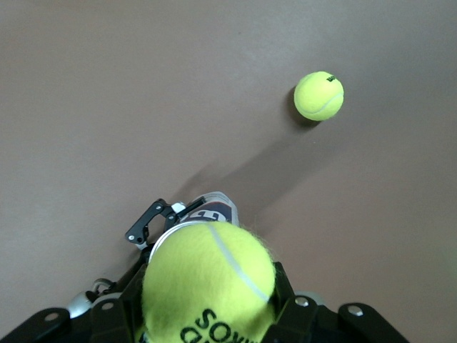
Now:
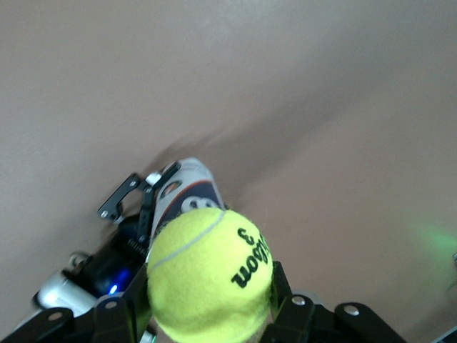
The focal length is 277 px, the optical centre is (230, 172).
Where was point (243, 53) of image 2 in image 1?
[266, 99]
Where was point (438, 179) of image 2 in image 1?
out of view
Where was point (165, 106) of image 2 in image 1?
[195, 144]
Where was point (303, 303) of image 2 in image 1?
on the gripper
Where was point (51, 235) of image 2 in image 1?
[83, 262]
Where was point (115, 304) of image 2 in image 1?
on the gripper
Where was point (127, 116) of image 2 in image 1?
[161, 153]
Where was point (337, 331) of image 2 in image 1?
on the gripper
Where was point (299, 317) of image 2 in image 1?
on the gripper
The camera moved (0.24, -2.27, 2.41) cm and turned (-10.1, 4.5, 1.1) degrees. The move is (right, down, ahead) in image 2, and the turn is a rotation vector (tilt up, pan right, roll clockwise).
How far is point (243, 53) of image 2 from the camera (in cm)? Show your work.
In image 1: (266, 99)
Lens distortion: small
Without the rotation = (266, 99) rotated by (10.1, -4.5, -1.1) degrees = (244, 44)
Shift in y = 44 - 53 = -9 px, too small to triangulate
Depth ≈ 37.1 cm
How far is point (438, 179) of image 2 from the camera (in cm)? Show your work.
In image 1: out of view, so can't triangulate
Depth ≈ 49.7 cm
